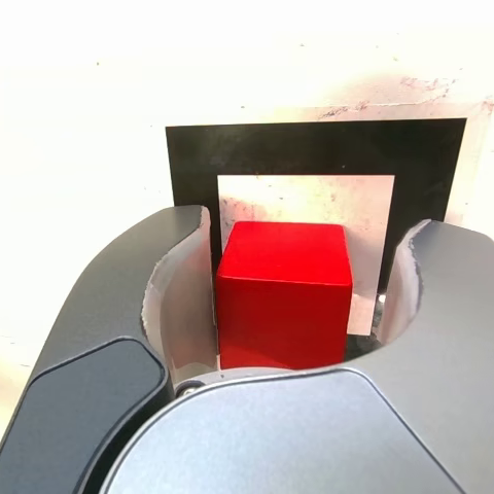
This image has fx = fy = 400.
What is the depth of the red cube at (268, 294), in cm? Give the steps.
Physical size: about 4.0 cm
Endpoints: (216, 294), (351, 296)
Size in pixels = sqrt((351 - 216)^2 + (296 - 294)^2) = 135 px
Depth = focal length * physical size / size in pixels = 400 * 4.0 / 135 = 11.9 cm
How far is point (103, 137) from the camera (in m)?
0.15
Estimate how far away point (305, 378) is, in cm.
6.1
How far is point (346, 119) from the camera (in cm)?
13.0
